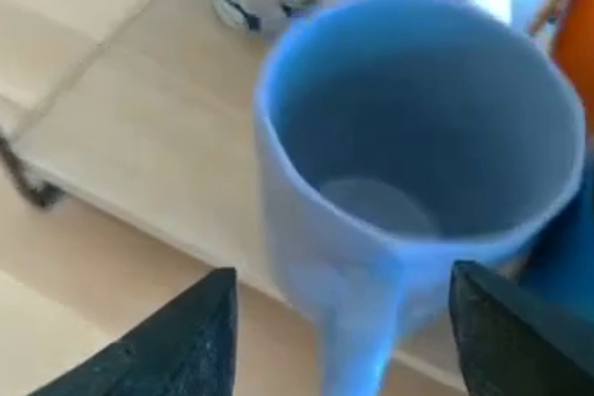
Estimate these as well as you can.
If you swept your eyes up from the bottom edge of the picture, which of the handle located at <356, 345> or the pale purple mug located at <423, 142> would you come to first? the handle
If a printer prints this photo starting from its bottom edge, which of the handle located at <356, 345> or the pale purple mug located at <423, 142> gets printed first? the handle
